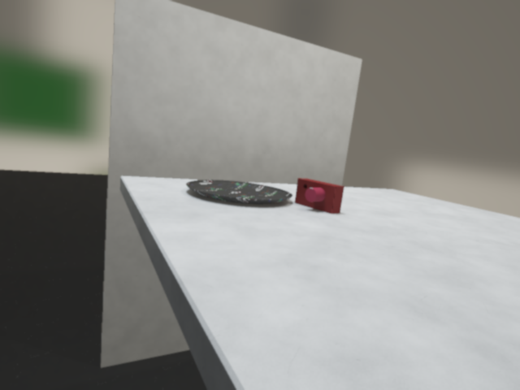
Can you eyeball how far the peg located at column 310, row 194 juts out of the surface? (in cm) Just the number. 2.3
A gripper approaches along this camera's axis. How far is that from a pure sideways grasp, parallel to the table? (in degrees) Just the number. 9
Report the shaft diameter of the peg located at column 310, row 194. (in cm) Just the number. 2.2
